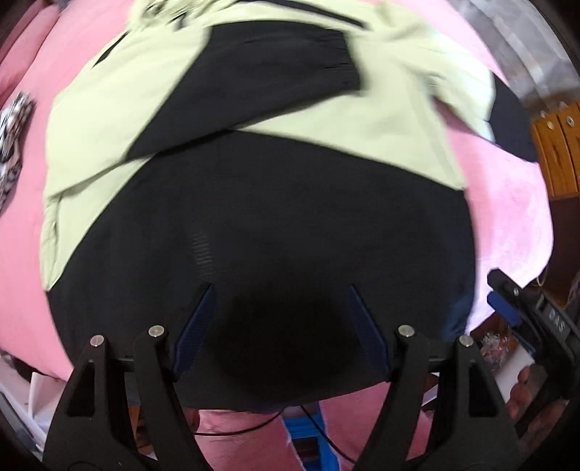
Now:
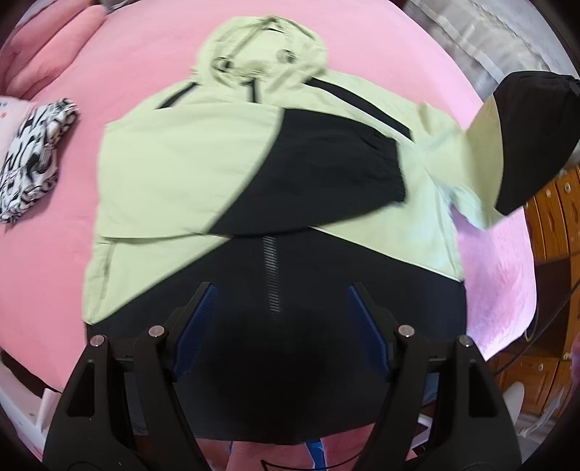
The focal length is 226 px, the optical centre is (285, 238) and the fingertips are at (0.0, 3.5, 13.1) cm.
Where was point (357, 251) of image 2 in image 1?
[308, 152]
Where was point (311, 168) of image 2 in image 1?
[237, 69]
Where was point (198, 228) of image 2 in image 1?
[118, 156]
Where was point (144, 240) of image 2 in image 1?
[78, 187]
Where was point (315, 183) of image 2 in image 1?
[242, 81]
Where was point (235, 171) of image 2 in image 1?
[155, 93]
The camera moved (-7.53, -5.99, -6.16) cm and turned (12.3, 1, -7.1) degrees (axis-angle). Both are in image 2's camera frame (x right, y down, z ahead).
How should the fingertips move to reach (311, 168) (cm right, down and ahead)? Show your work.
Match in image 1: (237, 69)
Lens distortion: too large to triangulate
Estimated depth ≈ 30.7 cm
Right of the camera ≈ 3.7 cm
Down from the camera ≈ -9.8 cm
Offset = (right, down, depth) - fingertips = (3.7, -9.8, 30.7) - (0.0, 3.5, 13.1) = (3.7, -13.3, 17.6) cm
If I closed now, would that point be between the fingertips? no
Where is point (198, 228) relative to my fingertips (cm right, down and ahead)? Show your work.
Match in image 1: (118, 156)
Lens distortion: too large to triangulate
Estimated depth ≈ 27.6 cm
Right of the camera ≈ -11.1 cm
Down from the camera ≈ -1.3 cm
Offset = (right, down, depth) - fingertips = (-11.1, -1.3, 27.6) - (0.0, 3.5, 13.1) = (-11.1, -4.8, 14.5) cm
If I closed now, would that point be between the fingertips? no
